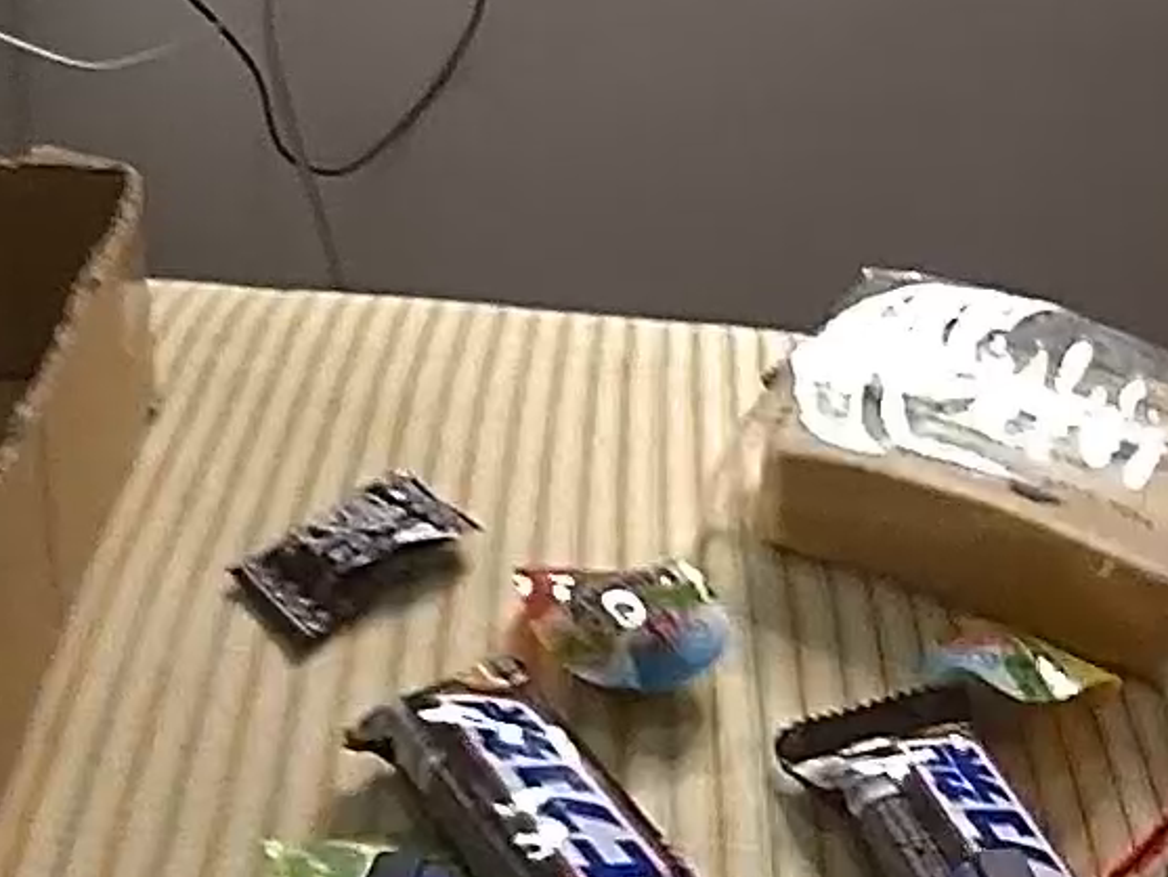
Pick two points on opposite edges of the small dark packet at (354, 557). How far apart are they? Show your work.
Real size ≈ 5.0 cm
Edges: (255, 617), (448, 501)
Apparent size = √((448 - 255)² + (617 - 501)²) = 225 px
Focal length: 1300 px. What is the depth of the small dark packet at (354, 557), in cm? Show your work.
Distance from the camera = focal length · real size / apparent size = 1300 · 5.0 / 225 = 28.9 cm
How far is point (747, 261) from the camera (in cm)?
72.2
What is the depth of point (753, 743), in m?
0.255
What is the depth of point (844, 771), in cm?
24.1
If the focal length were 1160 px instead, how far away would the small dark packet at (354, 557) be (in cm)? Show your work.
Distance from the camera = focal length · real size / apparent size = 1160 · 5.0 / 225 = 25.8 cm
